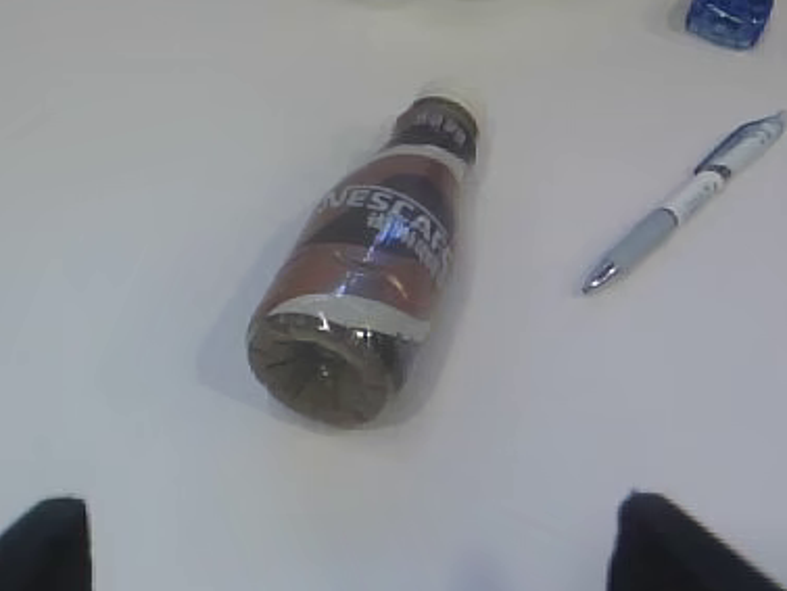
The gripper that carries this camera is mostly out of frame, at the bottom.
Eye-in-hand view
Q: Depth to the bottle, please. Use a full sentence.
A: Along the camera's viewing axis, the bottle is 0.348 m out.
Q: Measure the sideways offset of the bottle from the jaws. Use a full sentence.
A: Measured left/right from the fingertips, the bottle sits 0.009 m right.
